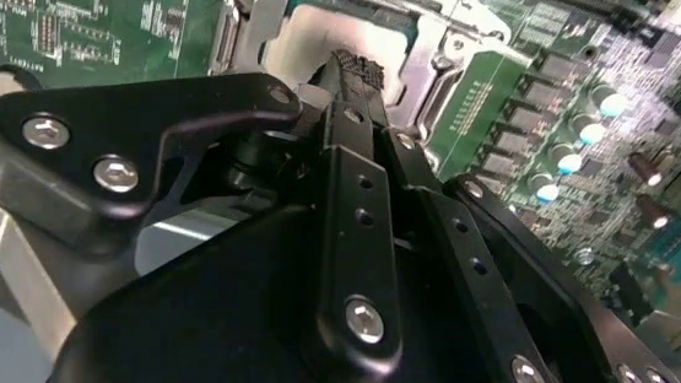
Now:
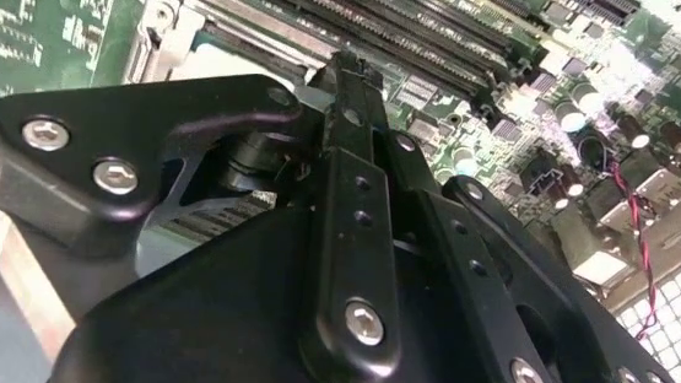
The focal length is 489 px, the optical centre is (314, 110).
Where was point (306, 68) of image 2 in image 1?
[415, 16]
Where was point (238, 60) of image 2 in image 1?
[339, 19]
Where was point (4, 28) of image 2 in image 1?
[79, 28]
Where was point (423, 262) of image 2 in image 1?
on the gripper
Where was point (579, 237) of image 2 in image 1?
out of view
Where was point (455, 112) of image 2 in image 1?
[591, 42]
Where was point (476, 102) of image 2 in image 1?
[619, 23]
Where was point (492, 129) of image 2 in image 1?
[653, 46]
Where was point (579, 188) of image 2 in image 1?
out of view
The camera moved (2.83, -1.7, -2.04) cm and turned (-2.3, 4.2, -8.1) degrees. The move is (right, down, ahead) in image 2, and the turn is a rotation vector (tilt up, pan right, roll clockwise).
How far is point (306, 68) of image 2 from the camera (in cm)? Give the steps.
Match in image 1: (415, 16)
Lens distortion: small
Corrected for the turn = (415, 16) rotated by (2.3, -4.2, 8.1) degrees = (392, 10)
Disparity in x = 392 - 306 = 86 px
Pixels from centre = 392 - 314 = 78 px
Depth = (focal length × move right - pixels from centre × move ahead) / disparity = (489 × 2.83 - 78 × (-2.04)) / 86 = (1383.87 - (-159.12)) / 86 = 1542.99 / 86 = 17.9 cm
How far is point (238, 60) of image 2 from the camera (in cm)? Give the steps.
Match in image 1: (339, 19)
Lens distortion: small
Corrected for the turn = (339, 19) rotated by (2.3, -4.2, 8.1) degrees = (317, 1)
Disparity in x = 317 - 238 = 79 px
Pixels from centre = 317 - 314 = 3 px
Depth = (focal length × move right - pixels from centre × move ahead) / disparity = (489 × 2.83 - 3 × (-2.04)) / 79 = (1383.87 - (-6.12)) / 79 = 1389.99 / 79 = 17.6 cm
